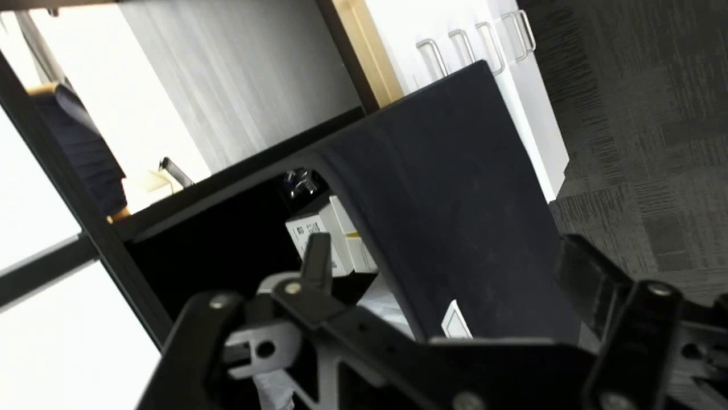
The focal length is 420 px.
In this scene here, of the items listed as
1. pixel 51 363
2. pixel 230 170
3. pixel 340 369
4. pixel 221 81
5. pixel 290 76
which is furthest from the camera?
pixel 221 81

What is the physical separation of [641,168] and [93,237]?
1430 mm

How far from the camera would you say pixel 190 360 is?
0.087 m

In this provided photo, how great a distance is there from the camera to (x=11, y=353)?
256 mm

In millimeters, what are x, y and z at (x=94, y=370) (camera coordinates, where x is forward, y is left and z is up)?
(288, 187, -113)

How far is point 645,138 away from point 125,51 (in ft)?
4.459

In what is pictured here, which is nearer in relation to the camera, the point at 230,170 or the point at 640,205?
the point at 230,170

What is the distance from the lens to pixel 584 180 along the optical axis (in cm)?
137.8

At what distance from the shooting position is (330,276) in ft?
0.456

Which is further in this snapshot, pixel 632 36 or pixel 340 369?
pixel 632 36

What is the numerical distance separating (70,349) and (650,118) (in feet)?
4.674

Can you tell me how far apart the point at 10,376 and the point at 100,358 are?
0.158 feet

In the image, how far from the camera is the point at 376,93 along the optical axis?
565mm

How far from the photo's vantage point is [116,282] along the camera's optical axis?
307 mm

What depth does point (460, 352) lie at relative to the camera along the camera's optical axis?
93mm

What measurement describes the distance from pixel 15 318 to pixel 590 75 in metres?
1.397

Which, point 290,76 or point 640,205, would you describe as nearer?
point 290,76

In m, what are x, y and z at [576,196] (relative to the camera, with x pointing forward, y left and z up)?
(1.412, -0.710, 0.034)

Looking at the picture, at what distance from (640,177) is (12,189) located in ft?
4.870

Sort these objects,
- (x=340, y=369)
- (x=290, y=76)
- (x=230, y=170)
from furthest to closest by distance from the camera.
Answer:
(x=290, y=76), (x=230, y=170), (x=340, y=369)

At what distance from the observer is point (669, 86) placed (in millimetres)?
1155

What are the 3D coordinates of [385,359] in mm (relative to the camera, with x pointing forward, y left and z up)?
(83, -4, -30)

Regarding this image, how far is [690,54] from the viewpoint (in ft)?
3.613
